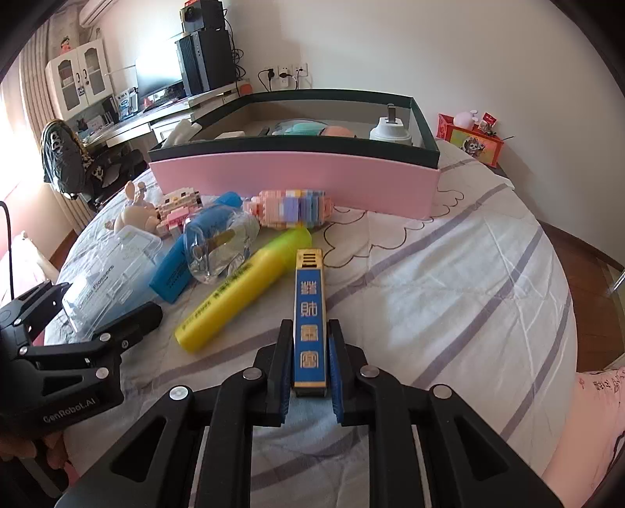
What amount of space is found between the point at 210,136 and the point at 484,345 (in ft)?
1.206

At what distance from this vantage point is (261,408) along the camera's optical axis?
6.3 centimetres

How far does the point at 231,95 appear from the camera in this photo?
1007 millimetres

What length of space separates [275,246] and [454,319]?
111 mm

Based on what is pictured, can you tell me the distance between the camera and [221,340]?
12.1 centimetres

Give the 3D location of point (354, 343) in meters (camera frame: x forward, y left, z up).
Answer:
(0.115, -0.023, -0.038)

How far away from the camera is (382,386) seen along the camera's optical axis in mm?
68

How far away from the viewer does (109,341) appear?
8.8 cm

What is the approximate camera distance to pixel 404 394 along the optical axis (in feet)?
0.208

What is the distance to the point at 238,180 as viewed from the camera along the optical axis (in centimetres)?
19.6

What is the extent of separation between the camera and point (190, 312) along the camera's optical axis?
5.21 inches

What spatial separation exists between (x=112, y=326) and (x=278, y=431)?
0.102 meters

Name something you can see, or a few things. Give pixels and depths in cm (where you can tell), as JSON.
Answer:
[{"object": "clear glass bottle", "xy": [219, 246]}, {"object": "striped bedspread", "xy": [449, 274], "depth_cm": 13.5}, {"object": "yellow highlighter", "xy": [246, 289], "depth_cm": 12.3}, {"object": "slim blue-and-gold case", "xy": [309, 313], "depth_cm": 10.7}, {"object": "white plug adapter", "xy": [391, 129], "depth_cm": 16.6}, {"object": "pastel brick model", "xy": [291, 209], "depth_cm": 14.0}]

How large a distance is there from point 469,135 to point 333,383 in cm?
124.8

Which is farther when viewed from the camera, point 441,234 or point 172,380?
point 441,234

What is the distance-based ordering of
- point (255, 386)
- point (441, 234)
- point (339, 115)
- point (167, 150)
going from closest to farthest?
point (255, 386) → point (441, 234) → point (167, 150) → point (339, 115)

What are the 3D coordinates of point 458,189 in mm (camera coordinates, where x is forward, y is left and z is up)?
(196, -148, 77)

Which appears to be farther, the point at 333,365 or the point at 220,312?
the point at 220,312
